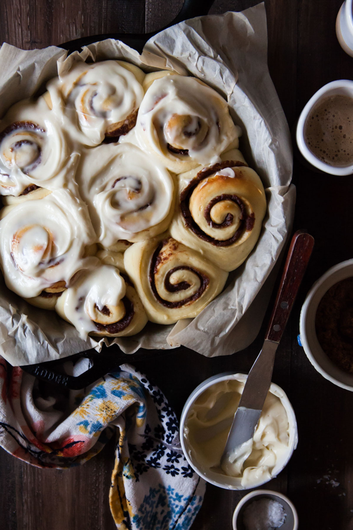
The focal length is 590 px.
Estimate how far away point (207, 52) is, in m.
0.459
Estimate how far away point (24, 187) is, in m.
0.474
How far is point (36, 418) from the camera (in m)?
0.539
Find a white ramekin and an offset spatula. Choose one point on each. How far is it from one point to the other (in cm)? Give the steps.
White ramekin: pixel (224, 478), depth ≈ 53.3 cm
Offset spatula: pixel (265, 357), depth ≈ 49.8 cm
Difference in the image plane ≈ 11.9 cm
Depth difference = 53.3 - 49.8 = 3.5 cm
Total distance = √(difference in the image plane² + depth difference²) = √(11.9² + 3.5²) = 12.4 cm
